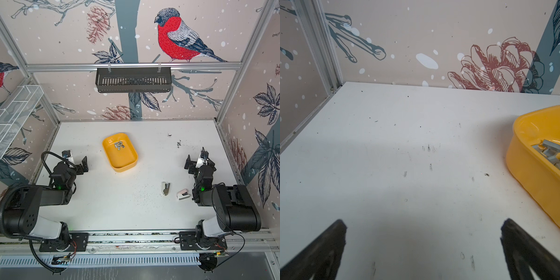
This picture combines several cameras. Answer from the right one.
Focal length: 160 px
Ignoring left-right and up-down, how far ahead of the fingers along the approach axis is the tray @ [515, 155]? Something like 0.115 metres.
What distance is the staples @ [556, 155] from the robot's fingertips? My estimate: 0.278 metres.
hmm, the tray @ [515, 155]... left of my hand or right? Right, as far as I can tell.
